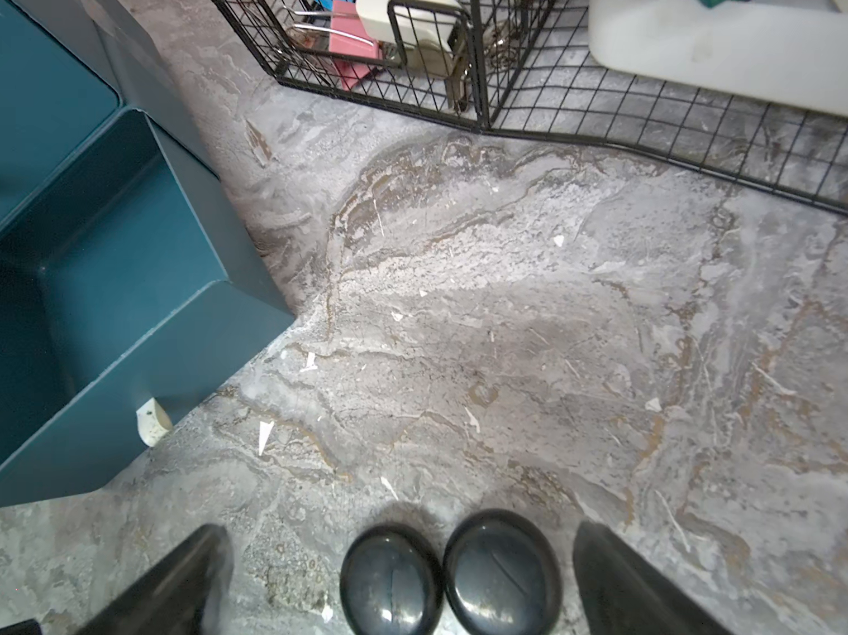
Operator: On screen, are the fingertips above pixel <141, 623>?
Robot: yes
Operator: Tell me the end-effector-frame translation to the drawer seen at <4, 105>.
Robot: 20.8 centimeters to the left, 9.9 centimeters up, 15.6 centimeters forward
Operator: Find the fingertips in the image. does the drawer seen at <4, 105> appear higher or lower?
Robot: higher
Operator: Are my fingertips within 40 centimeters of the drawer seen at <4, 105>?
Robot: yes
